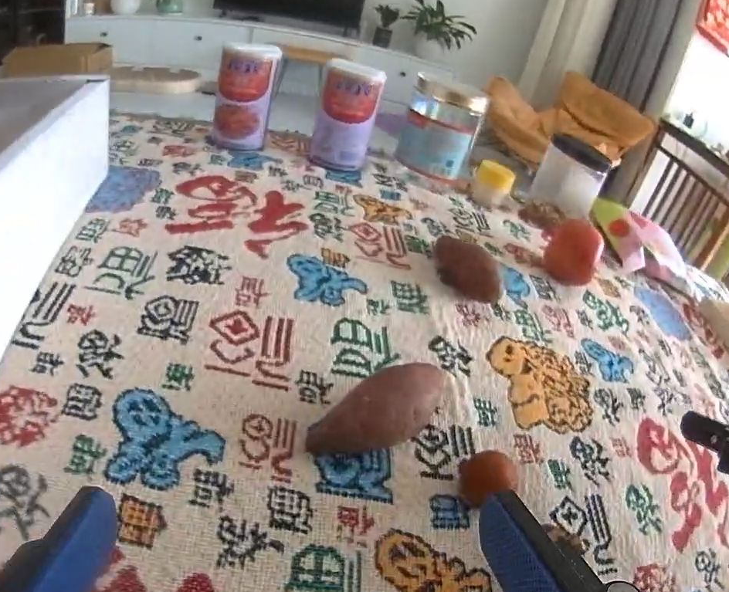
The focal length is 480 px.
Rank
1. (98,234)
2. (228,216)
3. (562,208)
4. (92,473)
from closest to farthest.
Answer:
(92,473) < (98,234) < (228,216) < (562,208)

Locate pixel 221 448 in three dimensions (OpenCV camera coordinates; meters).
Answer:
(-0.070, 0.075, 0.219)

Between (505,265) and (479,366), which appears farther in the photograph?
(505,265)

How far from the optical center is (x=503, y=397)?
12.12 inches

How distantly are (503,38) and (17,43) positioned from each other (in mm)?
3068

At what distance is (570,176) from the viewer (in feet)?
1.80

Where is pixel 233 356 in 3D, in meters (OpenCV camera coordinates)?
(-0.076, 0.035, 0.269)

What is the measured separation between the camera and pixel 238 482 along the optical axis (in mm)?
208

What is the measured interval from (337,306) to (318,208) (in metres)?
0.15

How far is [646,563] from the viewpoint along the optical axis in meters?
0.23

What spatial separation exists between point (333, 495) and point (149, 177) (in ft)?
1.14

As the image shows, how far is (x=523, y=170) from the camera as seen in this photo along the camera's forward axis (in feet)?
6.69

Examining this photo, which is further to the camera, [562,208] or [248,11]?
[248,11]

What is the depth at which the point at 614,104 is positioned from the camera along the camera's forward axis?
2.10 meters

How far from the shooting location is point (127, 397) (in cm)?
22.5

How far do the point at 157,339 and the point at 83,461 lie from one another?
0.300 ft

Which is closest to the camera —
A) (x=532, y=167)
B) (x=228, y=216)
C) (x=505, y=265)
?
(x=228, y=216)

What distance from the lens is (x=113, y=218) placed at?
0.35m

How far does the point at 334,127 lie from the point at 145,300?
30.0cm

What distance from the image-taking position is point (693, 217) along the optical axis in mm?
1851

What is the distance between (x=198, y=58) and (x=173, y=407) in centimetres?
277.5

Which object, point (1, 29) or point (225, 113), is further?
point (1, 29)

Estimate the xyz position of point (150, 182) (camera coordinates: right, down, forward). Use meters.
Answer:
(-0.194, -0.111, 0.405)
